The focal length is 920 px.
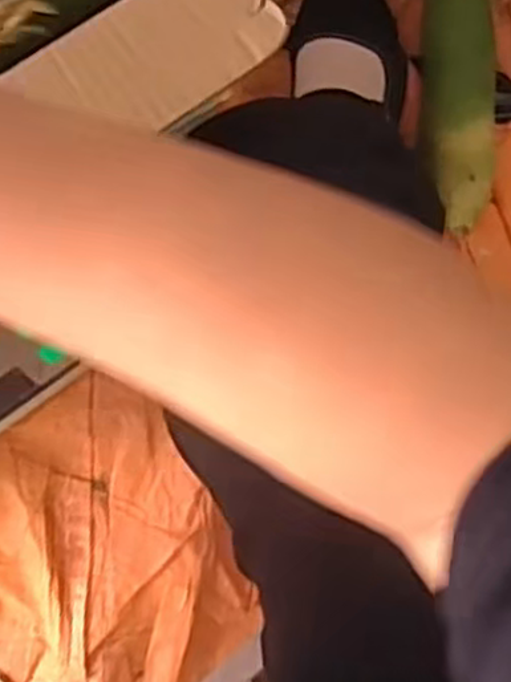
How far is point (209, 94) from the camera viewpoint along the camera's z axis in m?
0.297

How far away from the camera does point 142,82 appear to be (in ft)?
1.041

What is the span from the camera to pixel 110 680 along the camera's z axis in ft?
2.413

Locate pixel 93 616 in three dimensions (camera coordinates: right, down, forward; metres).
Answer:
(-0.115, 0.196, 0.728)

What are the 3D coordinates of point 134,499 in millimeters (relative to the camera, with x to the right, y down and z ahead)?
(-88, 114, 726)

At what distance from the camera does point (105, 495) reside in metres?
0.738

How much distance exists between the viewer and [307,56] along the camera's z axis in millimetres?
687

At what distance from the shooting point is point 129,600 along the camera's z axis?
2.379ft

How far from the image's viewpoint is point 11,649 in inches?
29.51

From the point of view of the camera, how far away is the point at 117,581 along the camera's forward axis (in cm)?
72.6

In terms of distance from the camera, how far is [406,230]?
0.769 feet
